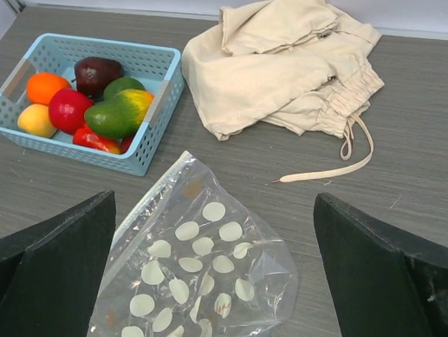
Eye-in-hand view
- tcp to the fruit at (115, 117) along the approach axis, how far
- Approx. 0.277 m.
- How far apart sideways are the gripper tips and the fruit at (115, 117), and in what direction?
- 0.146 m left.
